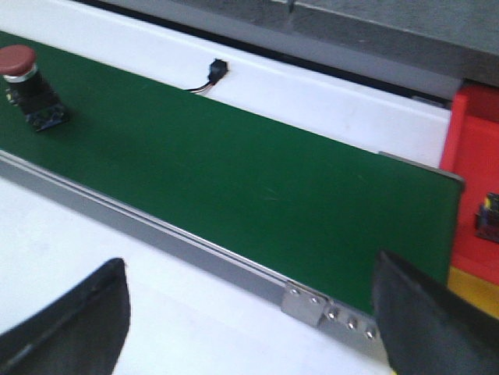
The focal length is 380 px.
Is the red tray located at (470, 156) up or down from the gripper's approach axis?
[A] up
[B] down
[B]
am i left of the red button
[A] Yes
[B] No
[B]
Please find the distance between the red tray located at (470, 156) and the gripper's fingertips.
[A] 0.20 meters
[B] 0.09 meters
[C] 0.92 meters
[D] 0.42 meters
[D]
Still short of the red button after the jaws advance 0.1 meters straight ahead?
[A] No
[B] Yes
[B]
